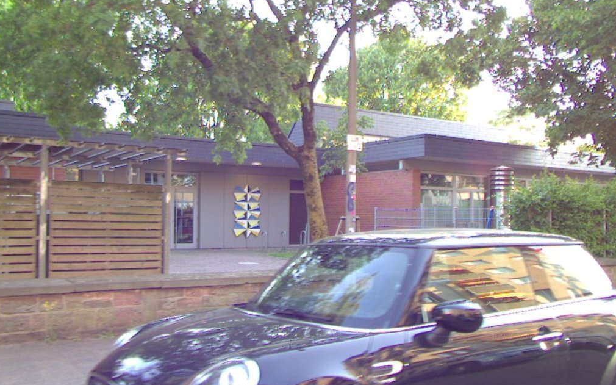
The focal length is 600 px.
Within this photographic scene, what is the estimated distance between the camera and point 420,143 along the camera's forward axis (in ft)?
63.9

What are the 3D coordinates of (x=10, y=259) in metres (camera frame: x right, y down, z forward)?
(-4.35, 0.93, 8.34)

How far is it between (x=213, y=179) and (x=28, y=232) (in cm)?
1361

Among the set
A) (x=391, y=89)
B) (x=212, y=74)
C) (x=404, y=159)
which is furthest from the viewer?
(x=391, y=89)

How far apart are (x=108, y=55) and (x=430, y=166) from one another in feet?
51.3

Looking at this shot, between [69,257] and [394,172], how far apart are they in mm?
13625

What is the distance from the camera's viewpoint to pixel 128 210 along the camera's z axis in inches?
379

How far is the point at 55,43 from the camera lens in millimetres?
6627

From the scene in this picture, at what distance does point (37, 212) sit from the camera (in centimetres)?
847

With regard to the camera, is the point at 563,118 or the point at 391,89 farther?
the point at 391,89

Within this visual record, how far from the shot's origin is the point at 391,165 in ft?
69.2

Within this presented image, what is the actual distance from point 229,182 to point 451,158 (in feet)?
26.2

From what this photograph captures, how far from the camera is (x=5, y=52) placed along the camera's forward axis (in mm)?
10031

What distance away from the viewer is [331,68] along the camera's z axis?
9869 millimetres

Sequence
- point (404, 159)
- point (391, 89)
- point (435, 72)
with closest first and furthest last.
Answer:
point (435, 72), point (404, 159), point (391, 89)

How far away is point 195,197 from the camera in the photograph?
2162cm

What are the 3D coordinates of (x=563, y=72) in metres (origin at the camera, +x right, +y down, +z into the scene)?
(7.58, -3.43, 18.98)

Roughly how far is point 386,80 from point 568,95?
50.3 metres

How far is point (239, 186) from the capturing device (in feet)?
74.1

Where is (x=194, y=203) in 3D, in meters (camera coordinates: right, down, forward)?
(-4.17, 0.39, 21.67)

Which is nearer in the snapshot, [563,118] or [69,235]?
[69,235]

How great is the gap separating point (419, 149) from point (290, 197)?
25.0 ft

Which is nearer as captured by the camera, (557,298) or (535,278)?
(557,298)
